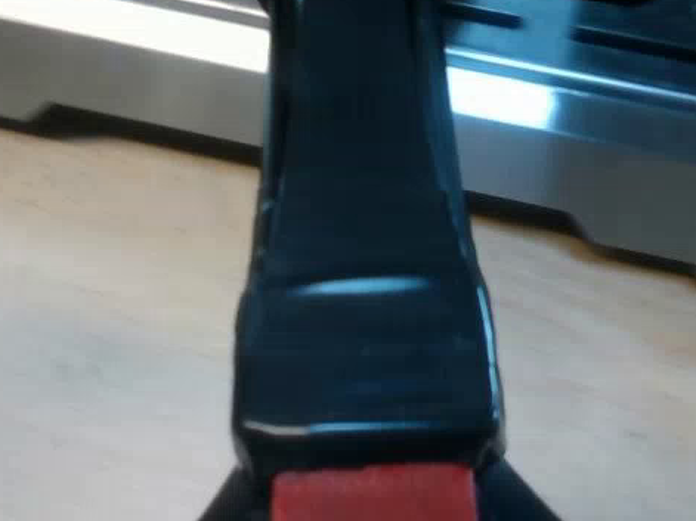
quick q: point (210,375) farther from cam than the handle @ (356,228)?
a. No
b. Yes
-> b
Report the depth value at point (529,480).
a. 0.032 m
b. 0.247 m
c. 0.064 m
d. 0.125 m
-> b
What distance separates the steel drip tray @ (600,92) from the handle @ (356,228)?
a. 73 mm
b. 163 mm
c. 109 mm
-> b
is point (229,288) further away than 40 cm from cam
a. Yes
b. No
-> b
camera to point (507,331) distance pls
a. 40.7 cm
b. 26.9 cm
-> b
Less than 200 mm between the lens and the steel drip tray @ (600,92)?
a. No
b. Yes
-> a
